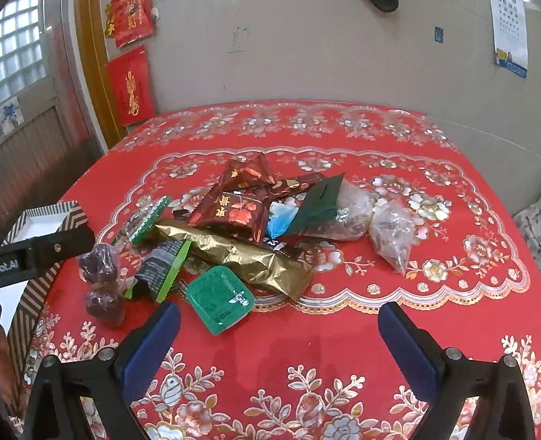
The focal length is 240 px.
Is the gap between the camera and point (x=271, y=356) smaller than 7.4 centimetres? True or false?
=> False.
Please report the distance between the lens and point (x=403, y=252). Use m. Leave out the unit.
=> 0.193
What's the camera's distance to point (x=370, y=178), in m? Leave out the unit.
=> 0.311
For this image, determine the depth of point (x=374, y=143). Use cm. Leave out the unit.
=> 38.9
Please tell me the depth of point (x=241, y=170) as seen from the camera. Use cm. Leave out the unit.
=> 28.6
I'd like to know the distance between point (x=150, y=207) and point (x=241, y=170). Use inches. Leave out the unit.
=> 4.6
